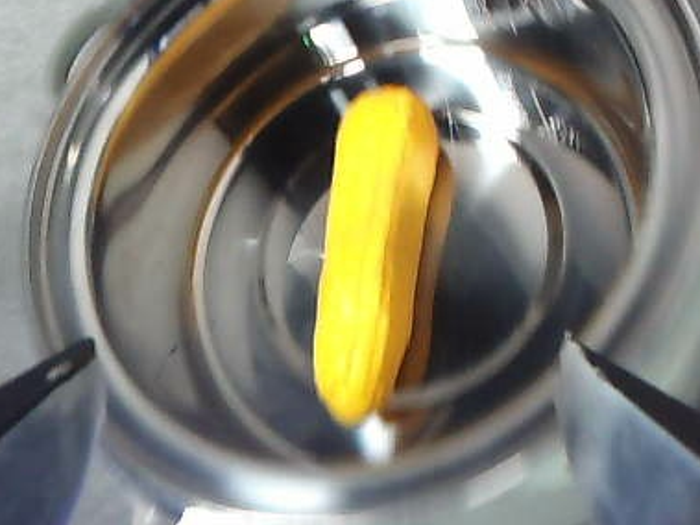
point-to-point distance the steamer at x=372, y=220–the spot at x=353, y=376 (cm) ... 5.9
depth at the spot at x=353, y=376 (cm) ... 29.9
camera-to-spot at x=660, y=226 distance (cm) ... 23.6
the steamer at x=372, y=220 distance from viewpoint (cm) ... 31.7
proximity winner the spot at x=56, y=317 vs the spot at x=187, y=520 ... spot at x=187, y=520
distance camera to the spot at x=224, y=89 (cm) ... 34.9
